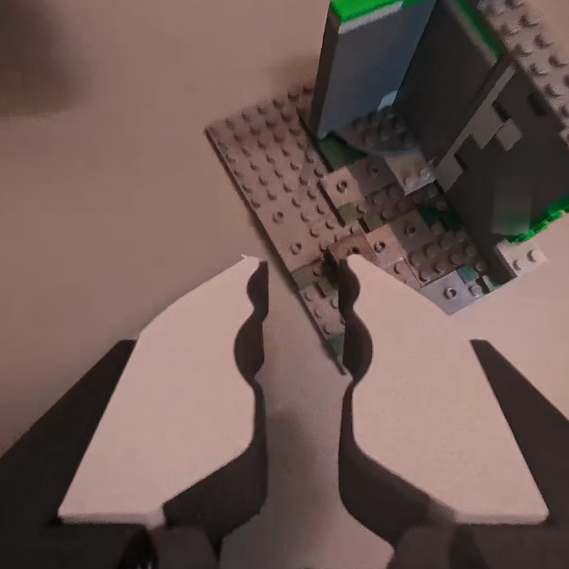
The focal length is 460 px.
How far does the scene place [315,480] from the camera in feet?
0.58

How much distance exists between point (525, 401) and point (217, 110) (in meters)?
0.19

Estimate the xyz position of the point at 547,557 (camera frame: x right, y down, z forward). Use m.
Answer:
(0.034, 0.035, 0.056)

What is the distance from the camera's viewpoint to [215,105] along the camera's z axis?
21.9 cm

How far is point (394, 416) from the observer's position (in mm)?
76

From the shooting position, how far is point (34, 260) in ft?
0.64

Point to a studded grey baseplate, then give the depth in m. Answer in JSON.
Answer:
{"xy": [265, 161], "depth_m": 0.209}

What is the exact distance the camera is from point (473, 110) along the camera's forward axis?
0.540ft

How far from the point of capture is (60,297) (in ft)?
0.63

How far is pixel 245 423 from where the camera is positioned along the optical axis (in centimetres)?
7.6

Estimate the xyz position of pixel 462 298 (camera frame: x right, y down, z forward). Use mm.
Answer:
(77, 6, 192)

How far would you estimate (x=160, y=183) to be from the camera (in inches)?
8.16
